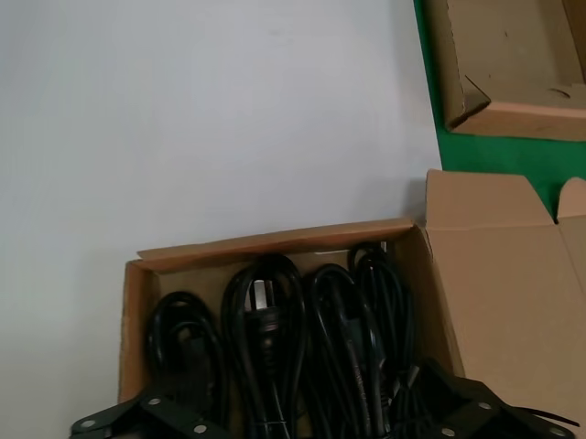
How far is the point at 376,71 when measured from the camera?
340mm

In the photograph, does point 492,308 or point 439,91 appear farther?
point 439,91

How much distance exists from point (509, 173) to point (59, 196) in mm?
390

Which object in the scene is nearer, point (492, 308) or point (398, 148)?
point (492, 308)

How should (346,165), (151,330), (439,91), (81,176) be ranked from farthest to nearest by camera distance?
(439,91), (346,165), (81,176), (151,330)

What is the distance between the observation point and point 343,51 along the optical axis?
0.338 m

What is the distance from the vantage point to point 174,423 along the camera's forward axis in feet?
0.293

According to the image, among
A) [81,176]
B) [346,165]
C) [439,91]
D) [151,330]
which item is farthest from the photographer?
[439,91]

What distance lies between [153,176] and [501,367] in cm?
29.2

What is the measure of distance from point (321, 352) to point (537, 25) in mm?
449

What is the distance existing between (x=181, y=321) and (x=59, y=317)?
0.275ft

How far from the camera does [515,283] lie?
0.282m

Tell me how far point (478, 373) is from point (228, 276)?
0.188 m

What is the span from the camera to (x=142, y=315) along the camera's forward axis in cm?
22.3

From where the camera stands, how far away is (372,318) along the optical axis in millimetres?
233

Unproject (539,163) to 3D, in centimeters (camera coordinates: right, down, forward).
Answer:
(24.6, -5.9, 35.7)

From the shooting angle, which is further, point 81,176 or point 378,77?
point 378,77

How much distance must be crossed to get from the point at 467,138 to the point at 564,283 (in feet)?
0.502

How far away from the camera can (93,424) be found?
9.5 centimetres

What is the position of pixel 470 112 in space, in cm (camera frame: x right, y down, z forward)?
(15.5, -9.7, 31.4)

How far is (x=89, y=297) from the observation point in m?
0.243

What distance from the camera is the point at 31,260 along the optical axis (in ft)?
0.793

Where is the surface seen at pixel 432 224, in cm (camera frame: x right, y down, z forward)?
(10.1, 0.2, 26.2)
